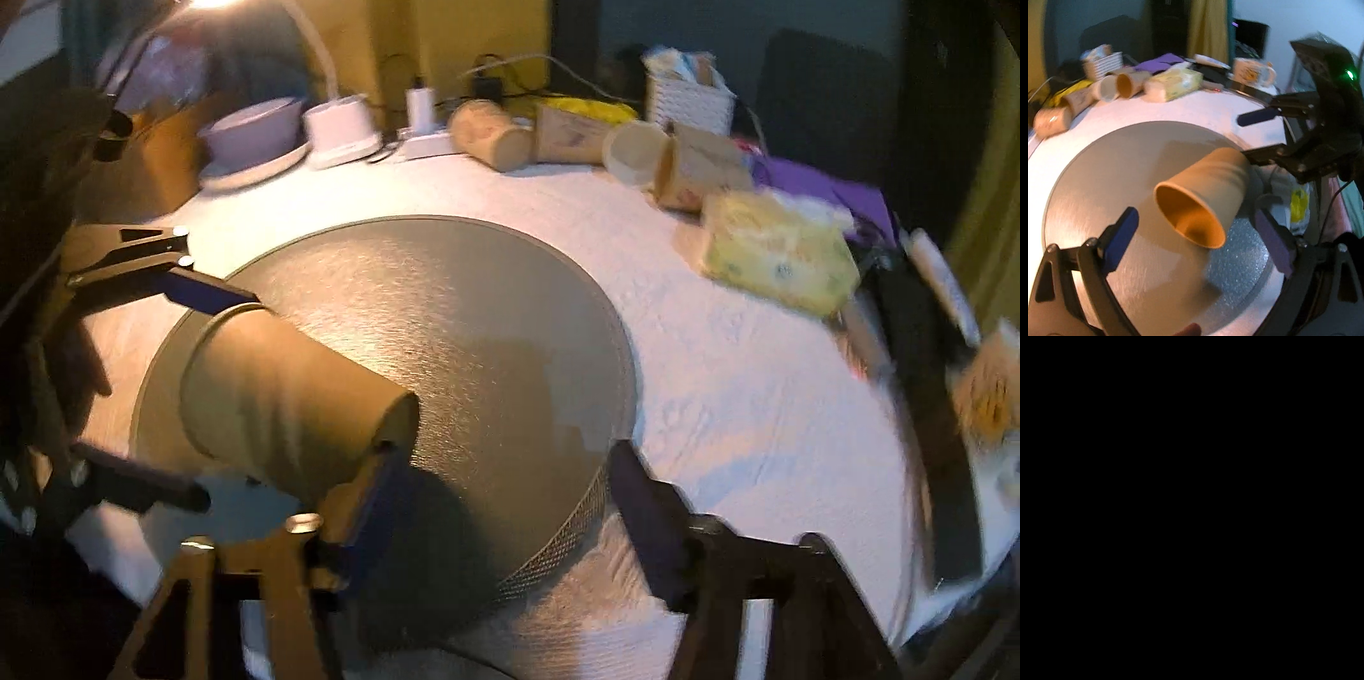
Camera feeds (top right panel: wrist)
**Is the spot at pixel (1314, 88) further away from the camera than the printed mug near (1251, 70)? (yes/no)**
yes

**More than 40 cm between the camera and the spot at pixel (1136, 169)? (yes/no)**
no

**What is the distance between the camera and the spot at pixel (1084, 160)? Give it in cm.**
around 20.7 cm

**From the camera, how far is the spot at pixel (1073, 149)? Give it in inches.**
around 9.0 in

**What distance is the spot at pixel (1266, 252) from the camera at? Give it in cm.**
around 13.6 cm

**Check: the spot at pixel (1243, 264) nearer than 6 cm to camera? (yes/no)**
no

